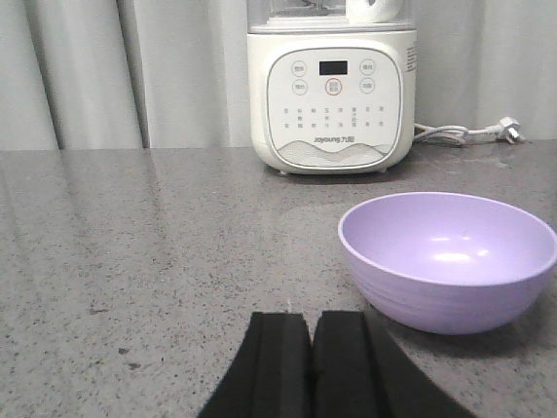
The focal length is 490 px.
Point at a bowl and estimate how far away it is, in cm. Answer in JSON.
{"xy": [449, 263], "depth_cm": 36.6}
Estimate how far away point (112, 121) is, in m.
0.74
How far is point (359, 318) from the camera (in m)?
0.11
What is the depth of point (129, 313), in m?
0.34
